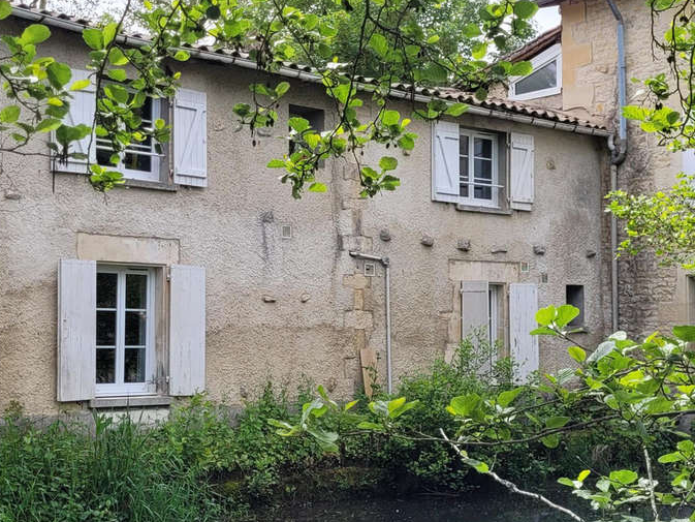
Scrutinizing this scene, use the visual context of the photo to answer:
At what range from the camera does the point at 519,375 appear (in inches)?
461

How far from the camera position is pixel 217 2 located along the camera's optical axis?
9.81ft

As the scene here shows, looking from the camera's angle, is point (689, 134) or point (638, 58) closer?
point (689, 134)

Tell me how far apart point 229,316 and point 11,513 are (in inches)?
120

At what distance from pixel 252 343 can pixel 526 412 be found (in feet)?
27.0

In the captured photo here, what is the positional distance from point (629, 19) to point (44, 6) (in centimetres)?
862

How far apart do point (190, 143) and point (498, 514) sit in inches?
184

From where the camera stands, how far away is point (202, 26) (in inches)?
121

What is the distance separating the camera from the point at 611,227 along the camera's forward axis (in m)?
13.1

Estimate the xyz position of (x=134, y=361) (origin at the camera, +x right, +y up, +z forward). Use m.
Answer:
(-2.02, -0.95, 9.53)

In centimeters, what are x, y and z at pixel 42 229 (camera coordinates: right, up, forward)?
(-267, 27, 884)

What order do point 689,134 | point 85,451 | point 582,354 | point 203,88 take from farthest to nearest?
point 203,88 > point 85,451 > point 689,134 > point 582,354

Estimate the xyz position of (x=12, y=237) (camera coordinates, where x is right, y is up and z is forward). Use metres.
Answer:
(-2.88, 0.20, 8.69)

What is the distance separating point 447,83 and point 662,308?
10373 millimetres

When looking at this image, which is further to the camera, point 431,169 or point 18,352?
point 431,169

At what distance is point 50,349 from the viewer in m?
8.84

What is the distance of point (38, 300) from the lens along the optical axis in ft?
28.9

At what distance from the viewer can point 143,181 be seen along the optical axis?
30.8ft

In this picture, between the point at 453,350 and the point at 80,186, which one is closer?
the point at 80,186

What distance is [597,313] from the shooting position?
42.6ft

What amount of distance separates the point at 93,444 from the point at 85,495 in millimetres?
503

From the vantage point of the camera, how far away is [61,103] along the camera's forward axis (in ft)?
7.24

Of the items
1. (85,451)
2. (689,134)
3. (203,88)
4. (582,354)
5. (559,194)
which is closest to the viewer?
(582,354)
